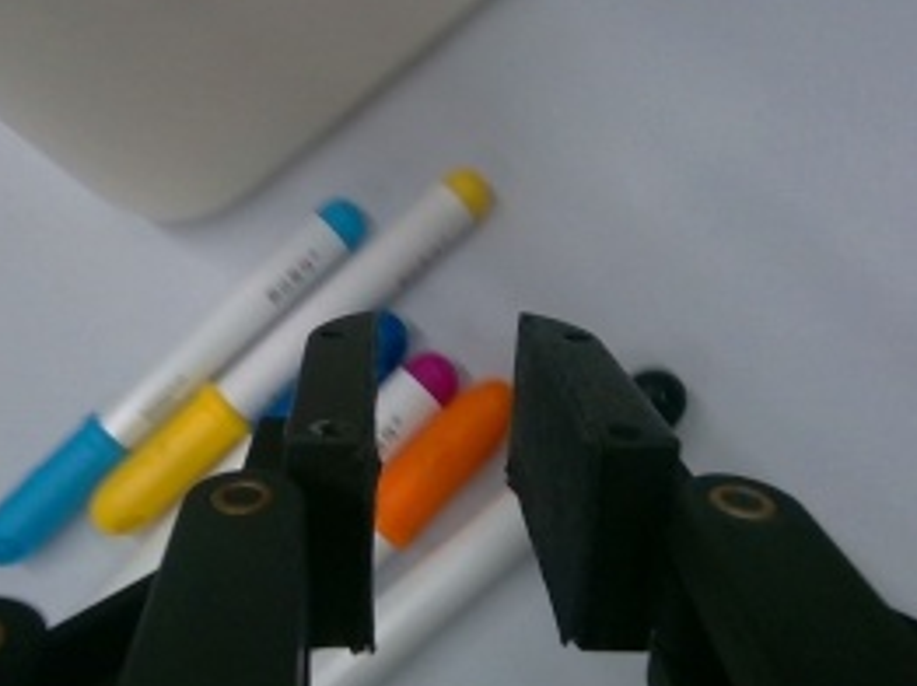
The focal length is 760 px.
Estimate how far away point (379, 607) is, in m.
0.178
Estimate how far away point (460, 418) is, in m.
0.184
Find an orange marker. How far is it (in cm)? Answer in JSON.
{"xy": [449, 449], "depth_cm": 18.3}
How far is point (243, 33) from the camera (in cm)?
16.8
